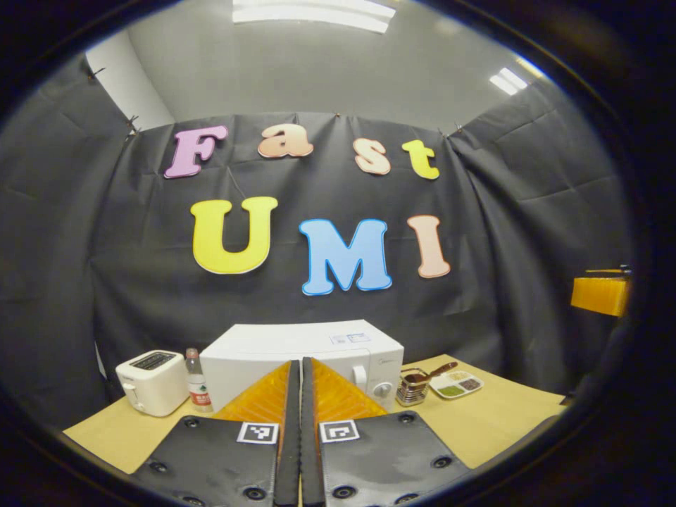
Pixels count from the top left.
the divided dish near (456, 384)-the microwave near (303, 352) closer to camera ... microwave
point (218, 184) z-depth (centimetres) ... 81.5
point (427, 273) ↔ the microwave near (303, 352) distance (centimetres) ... 72.5
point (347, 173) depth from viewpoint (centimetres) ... 99.2
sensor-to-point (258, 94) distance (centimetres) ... 183.9
